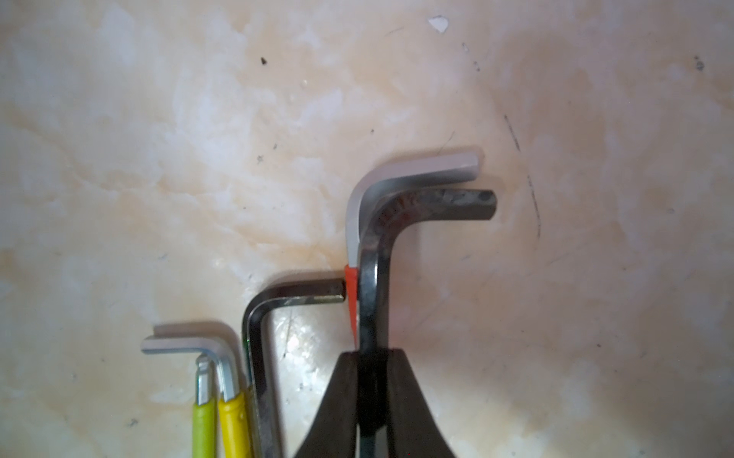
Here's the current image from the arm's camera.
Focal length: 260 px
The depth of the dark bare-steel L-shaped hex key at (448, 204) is 0.09 m.
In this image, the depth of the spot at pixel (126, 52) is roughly 0.10 m.
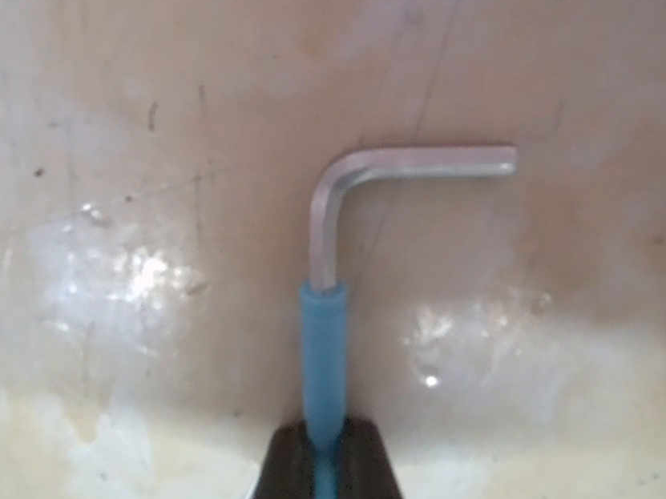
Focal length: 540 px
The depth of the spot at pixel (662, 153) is 0.08 m.
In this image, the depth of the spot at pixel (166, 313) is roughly 0.09 m.
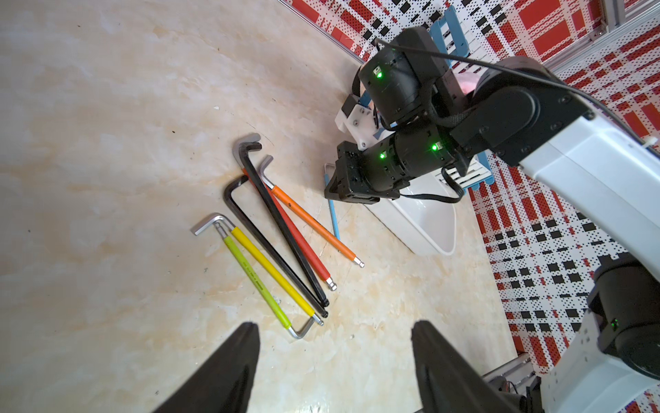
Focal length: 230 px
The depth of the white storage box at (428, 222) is 0.54 m.
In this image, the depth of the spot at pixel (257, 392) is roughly 0.24 m.
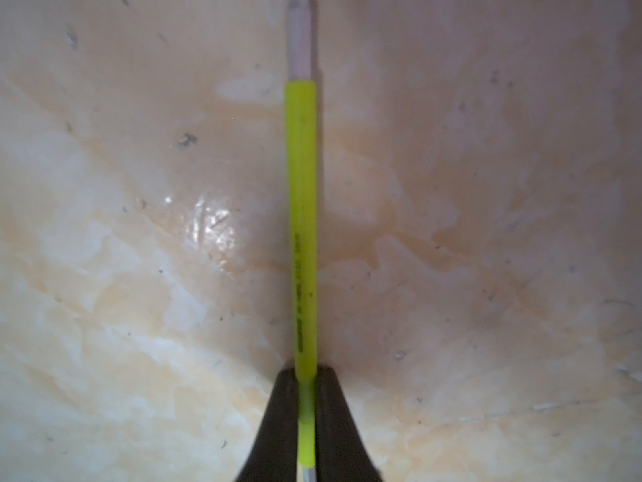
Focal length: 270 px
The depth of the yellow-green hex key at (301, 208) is 0.07 m.
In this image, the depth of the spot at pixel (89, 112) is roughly 0.06 m.
